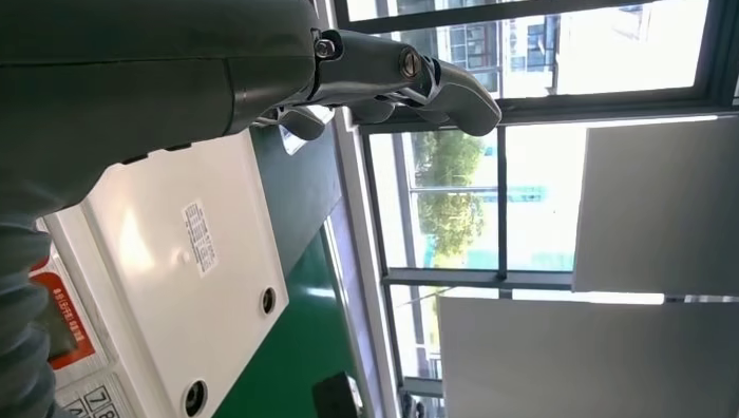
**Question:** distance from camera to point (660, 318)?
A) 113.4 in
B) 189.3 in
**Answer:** A

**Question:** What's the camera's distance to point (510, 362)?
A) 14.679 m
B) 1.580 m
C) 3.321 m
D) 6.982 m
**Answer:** C

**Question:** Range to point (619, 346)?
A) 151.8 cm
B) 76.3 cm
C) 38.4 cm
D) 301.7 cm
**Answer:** D

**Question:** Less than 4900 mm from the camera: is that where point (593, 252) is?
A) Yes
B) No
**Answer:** A

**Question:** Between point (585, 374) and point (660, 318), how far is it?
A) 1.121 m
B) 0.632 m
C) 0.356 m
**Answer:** B

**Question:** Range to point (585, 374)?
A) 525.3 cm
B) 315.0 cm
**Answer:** B

